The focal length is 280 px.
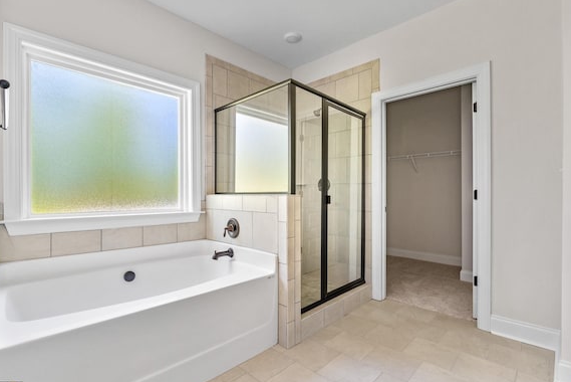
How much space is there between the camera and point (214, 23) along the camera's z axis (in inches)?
104

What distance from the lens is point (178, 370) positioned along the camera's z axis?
57.7 inches

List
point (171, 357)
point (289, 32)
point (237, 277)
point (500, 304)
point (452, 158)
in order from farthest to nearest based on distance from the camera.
point (452, 158), point (289, 32), point (500, 304), point (237, 277), point (171, 357)

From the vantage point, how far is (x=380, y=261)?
111 inches

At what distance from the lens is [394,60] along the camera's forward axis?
2.73m

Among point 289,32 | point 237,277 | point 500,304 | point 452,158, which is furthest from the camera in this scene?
point 452,158

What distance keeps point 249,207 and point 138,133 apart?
3.88 feet

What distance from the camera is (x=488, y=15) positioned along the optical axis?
2224 mm

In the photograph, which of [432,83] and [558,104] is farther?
[432,83]

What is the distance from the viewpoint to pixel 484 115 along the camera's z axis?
2217mm

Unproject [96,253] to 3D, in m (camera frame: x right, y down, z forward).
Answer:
(-1.39, 0.46, 2.03)

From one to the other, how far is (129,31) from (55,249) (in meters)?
1.76

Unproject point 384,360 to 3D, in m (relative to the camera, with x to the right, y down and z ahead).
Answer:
(0.64, 1.09, 1.82)

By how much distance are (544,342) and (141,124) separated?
3.49 meters

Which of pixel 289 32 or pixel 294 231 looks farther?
pixel 289 32

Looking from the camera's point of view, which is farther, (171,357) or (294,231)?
(294,231)

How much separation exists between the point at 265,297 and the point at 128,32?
2330mm

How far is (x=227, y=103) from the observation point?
9.57 ft

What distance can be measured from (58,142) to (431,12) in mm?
3233

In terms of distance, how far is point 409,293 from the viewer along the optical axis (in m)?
3.01

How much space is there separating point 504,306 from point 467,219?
4.92ft

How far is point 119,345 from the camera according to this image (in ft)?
4.21

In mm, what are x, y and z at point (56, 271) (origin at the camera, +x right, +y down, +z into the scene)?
(-1554, 548, 1872)
